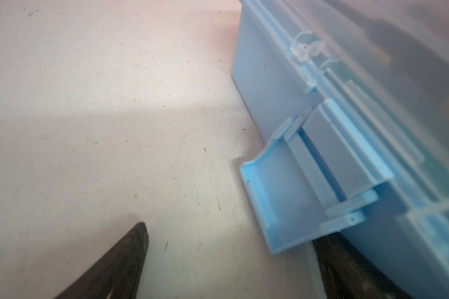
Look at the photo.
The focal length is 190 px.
[request] Right or left: which way to slide the gripper toward the side latch seen at column 273, row 204?
[reply] right
[request] Advance the TCP 1 inch along its approach direction: would it remain short of the side latch seen at column 273, row 204? (yes/no)
[reply] no
